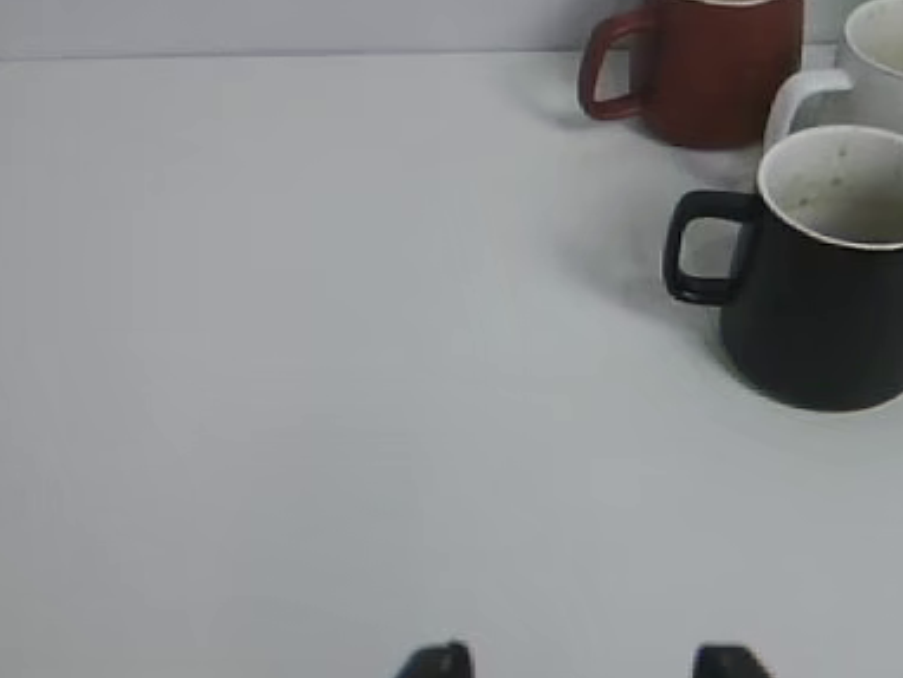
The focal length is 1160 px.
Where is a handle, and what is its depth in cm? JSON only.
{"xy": [634, 22], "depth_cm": 58.3}
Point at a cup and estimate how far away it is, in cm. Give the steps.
Position in the image: (828, 303)
Endpoints: (777, 397), (837, 127)
Size in pixels = sqrt((837 - 777)^2 + (397 - 127)^2) = 277 px
Actual size ≈ 11.4 cm
Depth = focal length * actual size / size in pixels = 1160 * 11.4 / 277 = 47.7 cm
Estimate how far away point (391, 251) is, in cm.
55.5
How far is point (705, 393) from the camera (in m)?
0.491
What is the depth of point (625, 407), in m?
0.485
